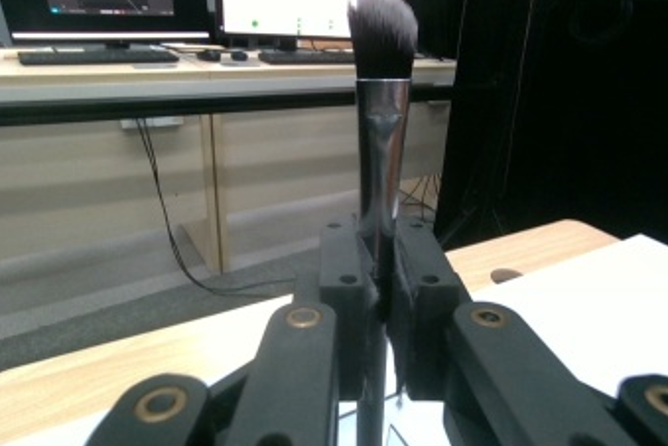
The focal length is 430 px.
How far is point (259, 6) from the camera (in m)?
1.555
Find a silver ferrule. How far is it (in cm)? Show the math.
Location: (381, 93)
Opposite edges: (383, 79), (383, 277)
Size in pixels = 277 − 79 = 198 px
Physical size ≈ 4.1 cm
Depth = focal length × physical size / size in pixels = 430 × 4.1 / 198 = 8.9 cm
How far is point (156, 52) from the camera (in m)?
1.429
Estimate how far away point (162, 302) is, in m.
1.447
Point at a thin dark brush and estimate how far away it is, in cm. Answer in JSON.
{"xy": [381, 18], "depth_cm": 8.0}
